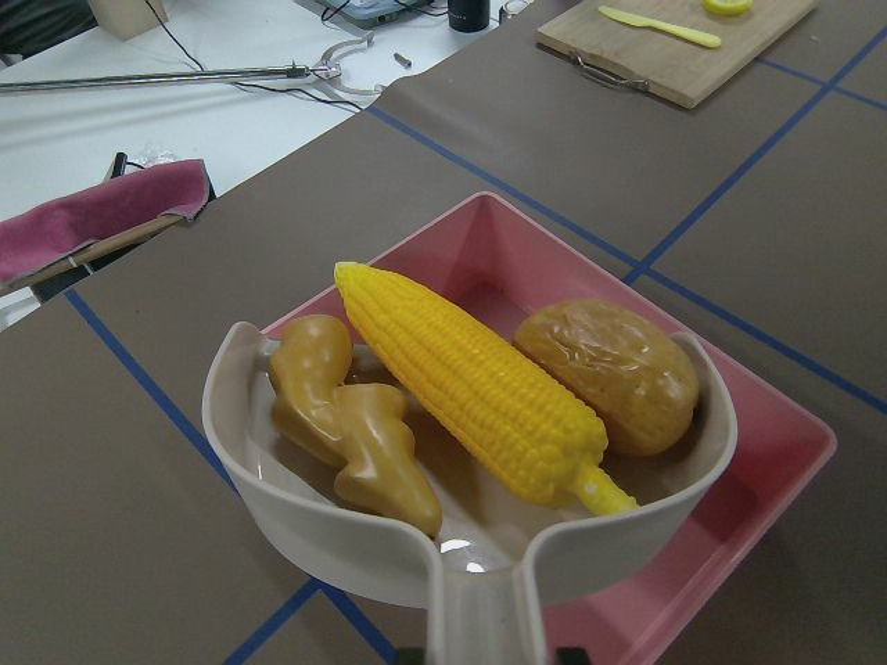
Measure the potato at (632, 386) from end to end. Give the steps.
Real size ≈ 7.0 cm
Edge pixels: (559, 304), (679, 438)
Apparent size = √((679 - 559)² + (438 - 304)²) = 180 px
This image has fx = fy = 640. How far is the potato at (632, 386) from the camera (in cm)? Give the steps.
Depth = focal length · real size / apparent size = 640 · 7.0 / 180 = 24.9 cm
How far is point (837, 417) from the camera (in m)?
0.513
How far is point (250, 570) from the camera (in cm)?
46.4
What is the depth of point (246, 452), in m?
0.241
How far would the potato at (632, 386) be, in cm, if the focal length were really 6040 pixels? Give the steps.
Depth = focal length · real size / apparent size = 6040 · 7.0 / 180 = 234.9 cm
